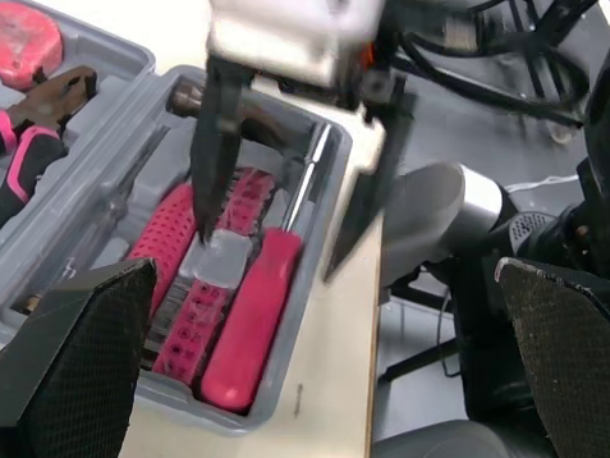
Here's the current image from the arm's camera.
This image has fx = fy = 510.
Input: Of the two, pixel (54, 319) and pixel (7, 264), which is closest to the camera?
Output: pixel (54, 319)
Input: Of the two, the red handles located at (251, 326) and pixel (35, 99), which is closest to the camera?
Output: the red handles located at (251, 326)
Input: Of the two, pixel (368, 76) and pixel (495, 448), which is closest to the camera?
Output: pixel (368, 76)
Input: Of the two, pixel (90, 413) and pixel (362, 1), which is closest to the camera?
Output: pixel (90, 413)
